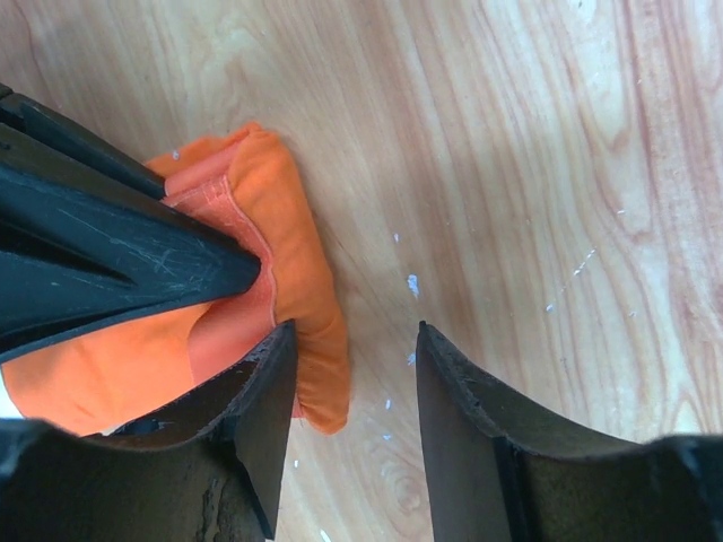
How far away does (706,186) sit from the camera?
116mm

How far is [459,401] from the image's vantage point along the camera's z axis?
0.289 feet

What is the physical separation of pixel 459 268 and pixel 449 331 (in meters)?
0.021

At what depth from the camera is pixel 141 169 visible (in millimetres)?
147

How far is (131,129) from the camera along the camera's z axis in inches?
6.85

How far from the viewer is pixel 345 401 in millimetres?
159

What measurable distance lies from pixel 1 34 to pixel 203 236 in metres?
0.129

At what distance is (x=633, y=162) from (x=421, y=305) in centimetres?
7.0

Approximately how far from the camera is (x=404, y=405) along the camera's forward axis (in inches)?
6.63

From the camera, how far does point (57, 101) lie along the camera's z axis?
0.182 metres

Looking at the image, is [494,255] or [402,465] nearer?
[494,255]

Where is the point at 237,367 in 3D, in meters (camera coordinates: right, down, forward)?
(-0.026, 0.021, 0.104)

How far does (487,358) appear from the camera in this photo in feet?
0.497

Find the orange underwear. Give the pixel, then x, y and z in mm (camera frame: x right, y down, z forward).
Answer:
(297,232), at (-19, -11, 144)

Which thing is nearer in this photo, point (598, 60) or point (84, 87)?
point (598, 60)

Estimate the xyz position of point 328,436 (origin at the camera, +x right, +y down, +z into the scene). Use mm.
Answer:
(-13, 63, 186)

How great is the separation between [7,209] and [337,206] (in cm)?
8.7

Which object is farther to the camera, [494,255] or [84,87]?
[84,87]
